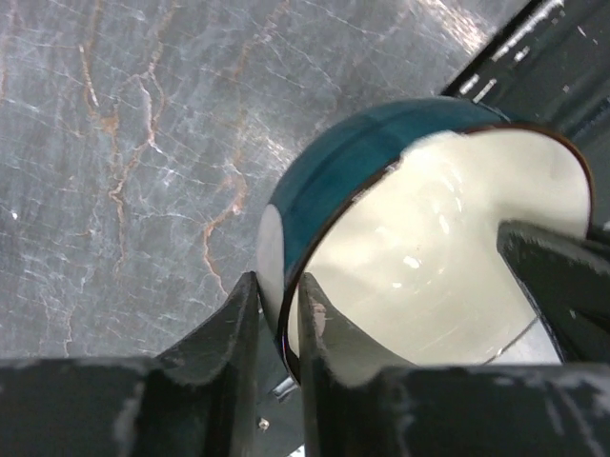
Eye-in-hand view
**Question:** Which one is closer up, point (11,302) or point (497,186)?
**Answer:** point (497,186)

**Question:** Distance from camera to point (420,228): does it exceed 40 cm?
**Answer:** no

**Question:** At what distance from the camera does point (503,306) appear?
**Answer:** 17.0 cm

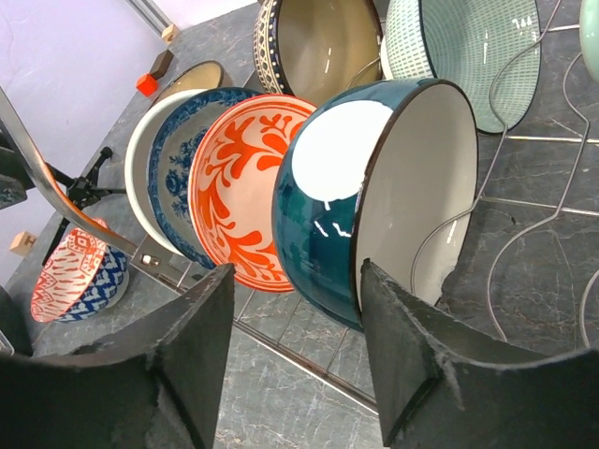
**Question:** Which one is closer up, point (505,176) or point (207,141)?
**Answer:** point (207,141)

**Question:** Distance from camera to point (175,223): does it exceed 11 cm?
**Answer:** yes

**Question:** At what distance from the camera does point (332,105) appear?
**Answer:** 15.4 cm

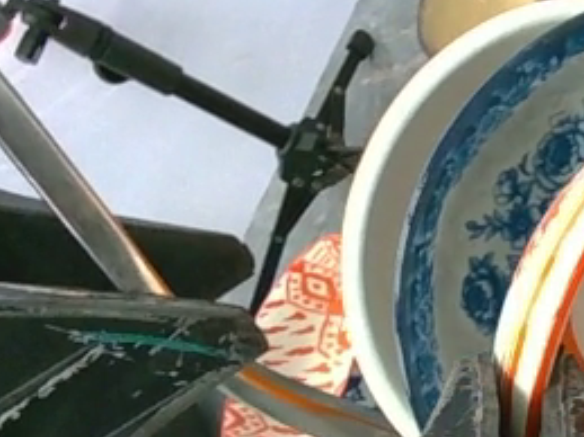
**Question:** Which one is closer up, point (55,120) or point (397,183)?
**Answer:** point (397,183)

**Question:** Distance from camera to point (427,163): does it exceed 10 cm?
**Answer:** yes

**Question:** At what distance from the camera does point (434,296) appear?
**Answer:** 19.0 cm

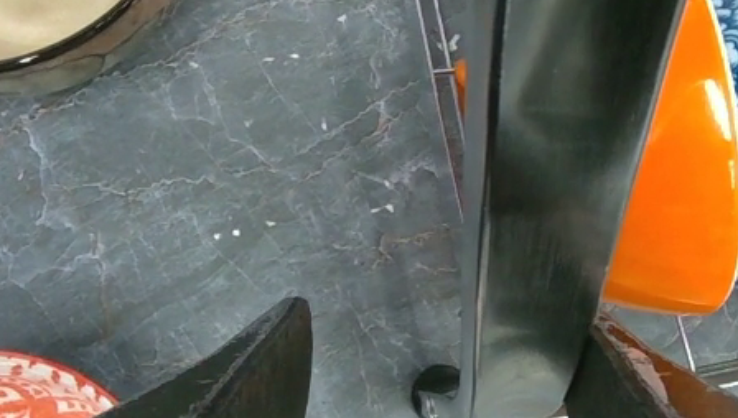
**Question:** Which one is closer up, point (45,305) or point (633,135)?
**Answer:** point (633,135)

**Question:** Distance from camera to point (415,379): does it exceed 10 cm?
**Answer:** yes

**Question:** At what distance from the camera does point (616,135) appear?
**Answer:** 8.0 cm

